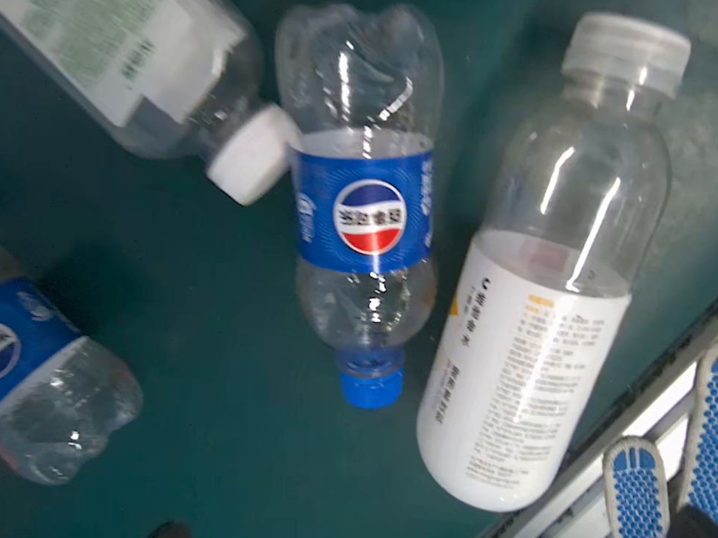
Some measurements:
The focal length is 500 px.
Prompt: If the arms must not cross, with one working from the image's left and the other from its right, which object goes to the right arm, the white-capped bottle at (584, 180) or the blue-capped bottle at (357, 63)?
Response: the white-capped bottle

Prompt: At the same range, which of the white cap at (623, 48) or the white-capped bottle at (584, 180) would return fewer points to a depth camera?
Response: the white cap

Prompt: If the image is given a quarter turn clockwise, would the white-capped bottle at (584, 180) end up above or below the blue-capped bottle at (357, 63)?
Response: below

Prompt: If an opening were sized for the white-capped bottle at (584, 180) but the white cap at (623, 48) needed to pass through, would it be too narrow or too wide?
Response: too wide

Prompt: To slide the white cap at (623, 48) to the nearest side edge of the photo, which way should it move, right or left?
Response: right

